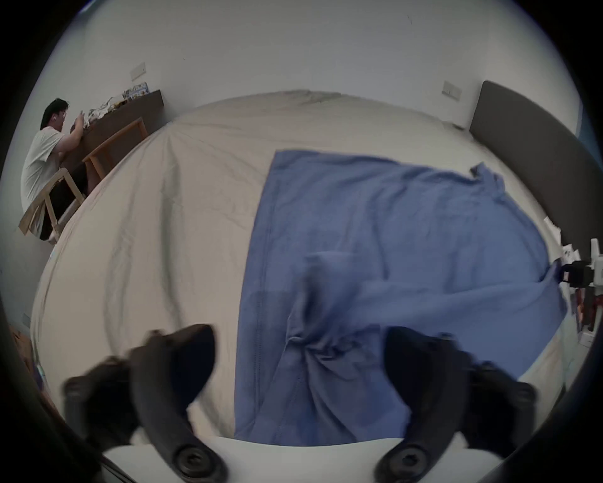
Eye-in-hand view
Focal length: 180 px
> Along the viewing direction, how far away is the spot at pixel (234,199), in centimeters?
roughly 21.8 centimeters
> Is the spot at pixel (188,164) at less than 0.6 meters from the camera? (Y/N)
Y
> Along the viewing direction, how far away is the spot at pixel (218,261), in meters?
roughly 0.165 meters
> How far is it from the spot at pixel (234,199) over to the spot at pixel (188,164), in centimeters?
roughly 18.7 centimeters
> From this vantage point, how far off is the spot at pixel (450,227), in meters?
roughly 0.193 meters
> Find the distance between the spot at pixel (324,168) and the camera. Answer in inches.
roughly 10.3 inches
